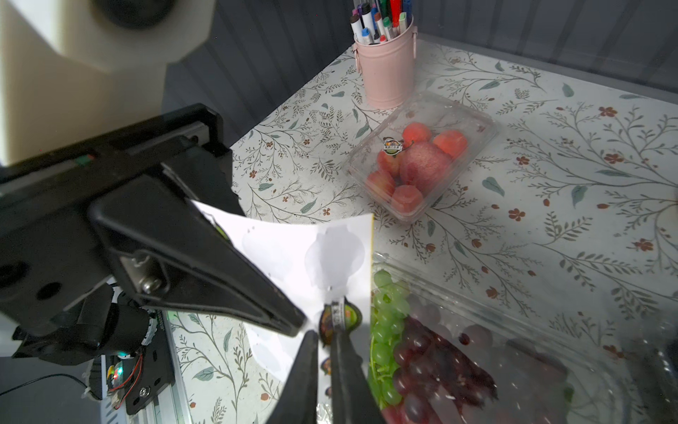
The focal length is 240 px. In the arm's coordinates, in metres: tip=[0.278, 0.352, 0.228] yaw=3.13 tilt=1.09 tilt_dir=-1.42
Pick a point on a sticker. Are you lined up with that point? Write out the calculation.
Sticker: pixel (392, 145)
Going straight down, the gripper lands at: (330, 343)
Offset right in the picture ≈ 0.044 m
Offset up in the picture ≈ 0.227 m
Picture right, in the arm's axes = (cos(yaw), sin(yaw)) = (cos(3.13), sin(3.13)) = (-1.000, 0.012)
Picture up, in the arm's axes = (-sin(yaw), cos(yaw)) = (-0.012, -1.000)
Move = offset right × picture right + offset up × picture up = 0.044 × (-1.000, 0.012) + 0.227 × (-0.012, -1.000) = (-0.047, -0.226) m
New position = tip + move = (0.278, 0.352) + (-0.047, -0.226) = (0.231, 0.126) m
Distance to move = √((-0.047)² + (-0.226)²) = 0.231 m
Lined up (within 0.02 m)? 0.231 ≥ 0.02, so no
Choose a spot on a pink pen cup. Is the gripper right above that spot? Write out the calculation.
Pink pen cup: pixel (385, 62)
Going straight down, the gripper lands at: (330, 343)
Offset right in the picture ≈ 0.058 m
Offset up in the picture ≈ 0.391 m
Picture right, in the arm's axes = (cos(yaw), sin(yaw)) = (cos(3.13), sin(3.13)) = (-1.000, 0.012)
Picture up, in the arm's axes = (-sin(yaw), cos(yaw)) = (-0.012, -1.000)
Move = offset right × picture right + offset up × picture up = 0.058 × (-1.000, 0.012) + 0.391 × (-0.012, -1.000) = (-0.063, -0.390) m
New position = tip + move = (0.278, 0.352) + (-0.063, -0.390) = (0.215, -0.038) m
Distance to move = √((-0.063)² + (-0.390)²) = 0.395 m
Lined up (within 0.02 m)? 0.395 ≥ 0.02, so no
